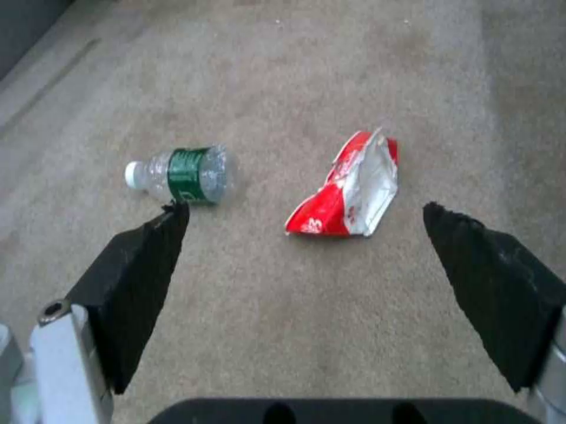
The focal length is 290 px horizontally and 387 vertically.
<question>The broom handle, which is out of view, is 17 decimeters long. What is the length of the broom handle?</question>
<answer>17 decimeters</answer>
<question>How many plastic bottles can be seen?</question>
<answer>There is one plastic bottle.</answer>
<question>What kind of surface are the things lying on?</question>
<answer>They are lying on a beige, carpet-like floor.</answer>
<question>Please determine how far apart the red snack wrapper located at (x=347, y=188) and the green label located at (x=188, y=174) are. Round it.</question>
<answer>8 inches.</answer>
<question>How far is it from the spot at pixel (x=394, y=230) over to the spot at pixel (x=493, y=125)? Round it.</question>
<answer>8 inches.</answer>
<question>Find the depth of the red snack wrapper located at (x=347, y=188). Round it.</question>
<answer>12 inches.</answer>
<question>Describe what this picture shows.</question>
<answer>A clear plastic bottle and a crumpled red and white package lie on a beige floor, with a gripper's dark fingers on either side.</answer>
